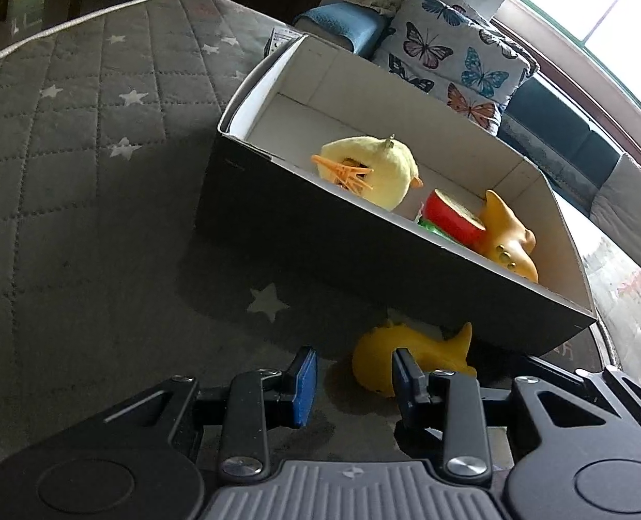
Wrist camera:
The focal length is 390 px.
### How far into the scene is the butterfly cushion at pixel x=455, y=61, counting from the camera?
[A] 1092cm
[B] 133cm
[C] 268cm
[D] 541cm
[B] 133cm

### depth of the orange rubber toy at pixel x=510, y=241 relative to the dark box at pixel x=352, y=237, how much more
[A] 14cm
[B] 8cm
[B] 8cm

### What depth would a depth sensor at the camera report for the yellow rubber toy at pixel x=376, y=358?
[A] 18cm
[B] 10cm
[A] 18cm

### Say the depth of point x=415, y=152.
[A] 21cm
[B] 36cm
[B] 36cm

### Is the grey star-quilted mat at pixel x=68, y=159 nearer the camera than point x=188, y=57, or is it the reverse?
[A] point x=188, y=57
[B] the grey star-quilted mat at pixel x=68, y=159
[B] the grey star-quilted mat at pixel x=68, y=159

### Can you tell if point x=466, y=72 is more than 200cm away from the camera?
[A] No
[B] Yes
[A] No

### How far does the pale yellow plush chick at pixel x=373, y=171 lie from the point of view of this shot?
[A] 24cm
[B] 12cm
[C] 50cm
[A] 24cm

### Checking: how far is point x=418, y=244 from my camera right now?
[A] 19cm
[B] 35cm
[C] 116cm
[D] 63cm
[A] 19cm

